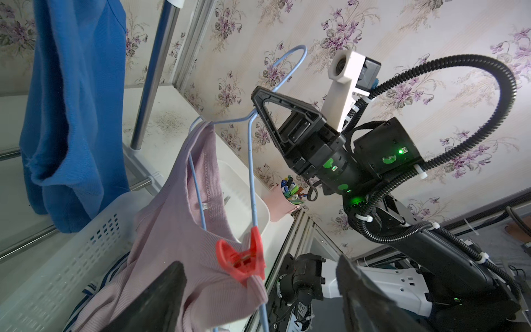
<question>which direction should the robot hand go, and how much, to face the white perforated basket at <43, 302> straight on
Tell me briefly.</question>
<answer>Correction is 28.2 centimeters to the left and 16.9 centimeters down.</answer>
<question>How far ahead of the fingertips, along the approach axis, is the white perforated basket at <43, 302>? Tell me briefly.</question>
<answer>The white perforated basket at <43, 302>: 7.6 centimeters.</answer>
